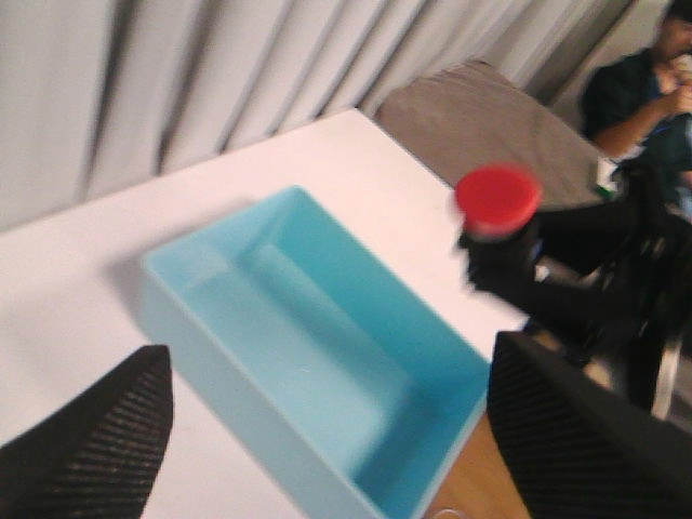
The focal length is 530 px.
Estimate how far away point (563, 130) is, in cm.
155.1
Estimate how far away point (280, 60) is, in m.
0.69
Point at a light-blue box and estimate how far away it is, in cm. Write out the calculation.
Pixel: (335, 373)
Edges: (236, 435), (390, 272)
Size in the image = √((390 − 236)² + (435 − 272)²) = 224 px
True size ≈ 24.3 cm
Depth = focal length × true size ÷ size in the image = 530 × 24.3 ÷ 224 = 57.5 cm
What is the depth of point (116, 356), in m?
0.52
